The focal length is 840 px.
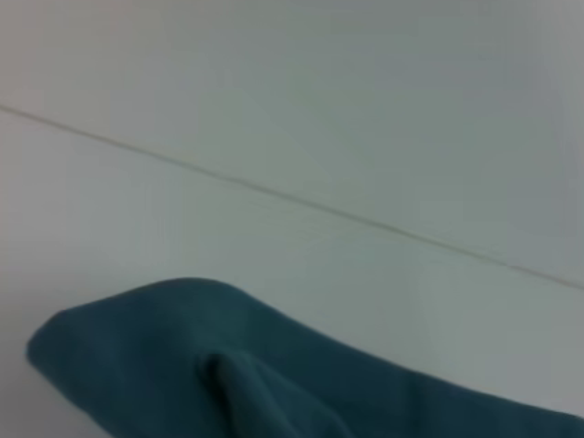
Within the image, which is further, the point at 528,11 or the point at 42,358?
the point at 528,11

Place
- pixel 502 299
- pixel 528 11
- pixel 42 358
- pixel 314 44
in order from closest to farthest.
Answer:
1. pixel 42 358
2. pixel 502 299
3. pixel 314 44
4. pixel 528 11

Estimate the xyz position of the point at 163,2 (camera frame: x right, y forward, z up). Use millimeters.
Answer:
(-65, 429, 110)

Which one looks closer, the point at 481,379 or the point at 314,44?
the point at 481,379

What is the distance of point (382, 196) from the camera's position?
1.355 ft

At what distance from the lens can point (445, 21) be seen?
22.73 inches

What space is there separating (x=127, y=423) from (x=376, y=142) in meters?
0.232

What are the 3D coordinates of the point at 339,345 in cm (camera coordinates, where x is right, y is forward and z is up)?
(1.9, 32.7, -4.9)

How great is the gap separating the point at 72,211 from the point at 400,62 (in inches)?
10.33

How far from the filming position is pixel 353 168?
416 millimetres

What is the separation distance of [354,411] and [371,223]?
10.9cm

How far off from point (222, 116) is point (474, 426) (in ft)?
0.583

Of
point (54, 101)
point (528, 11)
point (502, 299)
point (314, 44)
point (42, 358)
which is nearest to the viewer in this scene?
point (42, 358)

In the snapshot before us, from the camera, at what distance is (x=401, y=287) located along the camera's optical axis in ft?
1.230

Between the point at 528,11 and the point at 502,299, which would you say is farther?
the point at 528,11

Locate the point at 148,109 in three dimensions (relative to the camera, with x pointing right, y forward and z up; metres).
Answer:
(-0.063, 0.371, 0.048)

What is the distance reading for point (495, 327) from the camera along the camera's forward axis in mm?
388

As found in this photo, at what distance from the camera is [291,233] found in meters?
0.363

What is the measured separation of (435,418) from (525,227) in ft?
0.537

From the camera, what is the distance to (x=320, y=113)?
17.07 inches

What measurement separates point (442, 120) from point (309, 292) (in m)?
0.188

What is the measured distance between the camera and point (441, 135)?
47.8cm

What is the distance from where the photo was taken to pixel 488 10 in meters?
0.622
